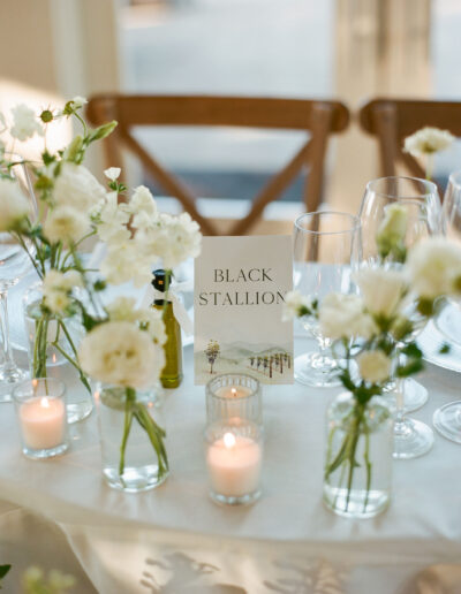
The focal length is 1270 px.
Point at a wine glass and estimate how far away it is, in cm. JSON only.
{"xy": [416, 230], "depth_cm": 120.3}
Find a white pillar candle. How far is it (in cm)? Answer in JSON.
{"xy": [234, 465], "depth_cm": 110.2}
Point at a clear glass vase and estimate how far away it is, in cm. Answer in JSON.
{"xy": [57, 351], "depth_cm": 123.6}
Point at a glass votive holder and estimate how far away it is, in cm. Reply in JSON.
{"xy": [42, 417], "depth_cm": 116.6}
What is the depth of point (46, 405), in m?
1.167
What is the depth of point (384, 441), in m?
1.077
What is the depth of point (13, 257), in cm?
127.0
